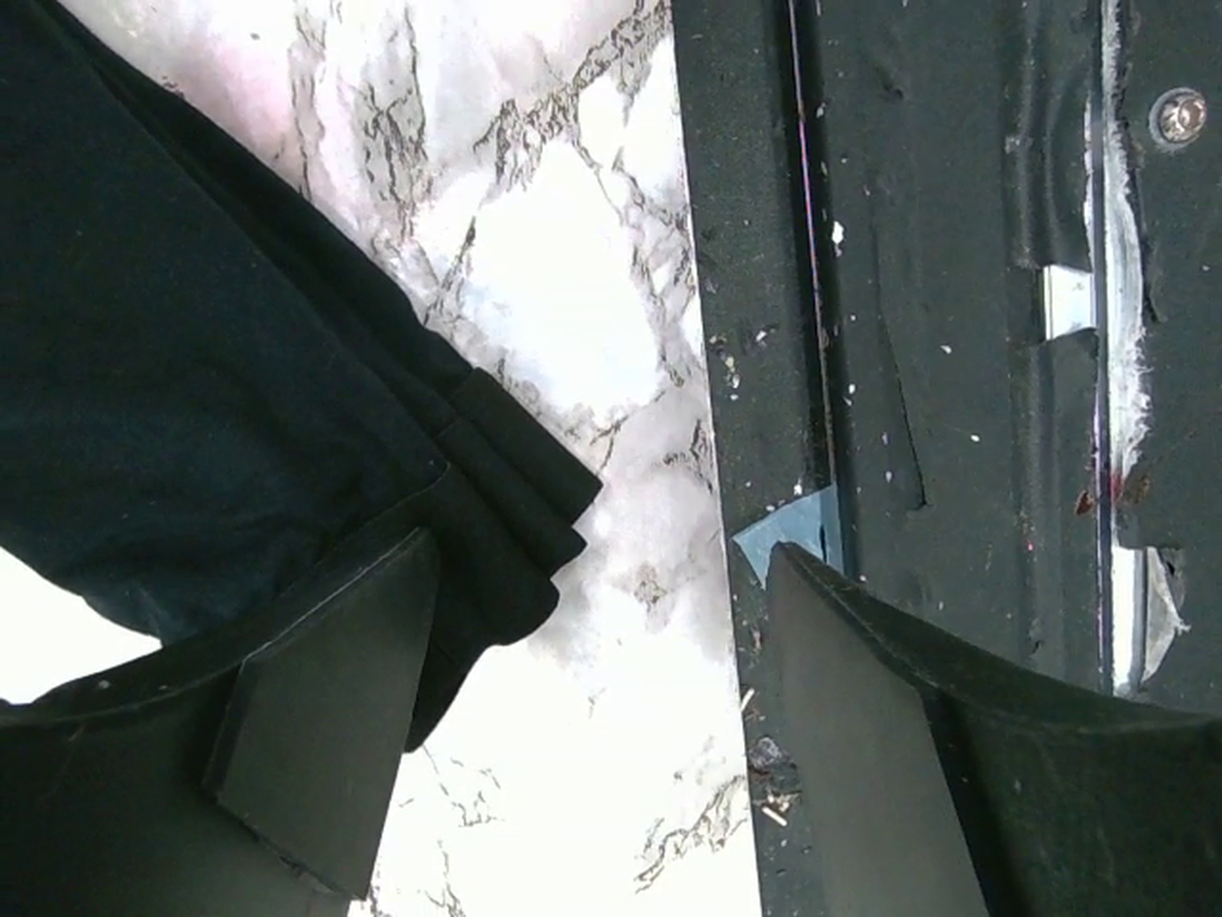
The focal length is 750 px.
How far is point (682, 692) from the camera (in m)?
0.184
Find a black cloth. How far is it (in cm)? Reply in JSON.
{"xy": [226, 392], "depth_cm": 15.0}
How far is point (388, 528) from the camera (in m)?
0.144
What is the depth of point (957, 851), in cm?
6.3
